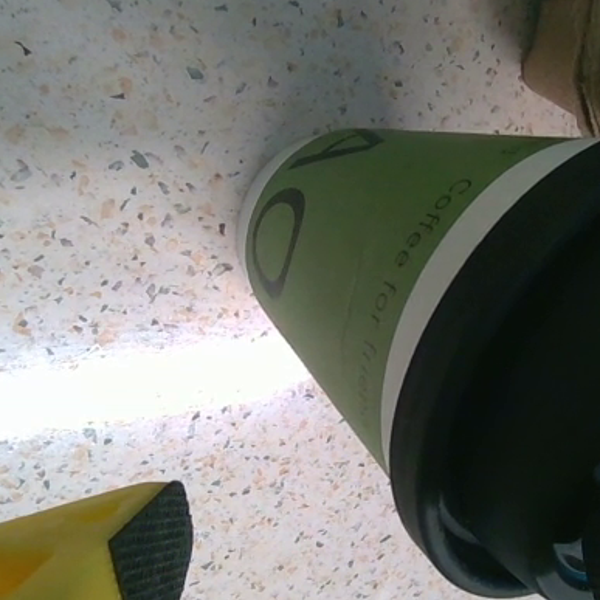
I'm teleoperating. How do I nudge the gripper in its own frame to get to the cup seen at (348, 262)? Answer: 0.7 centimeters to the left / 2.7 centimeters up / 3.5 centimeters forward
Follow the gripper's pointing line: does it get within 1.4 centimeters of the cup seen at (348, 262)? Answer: no
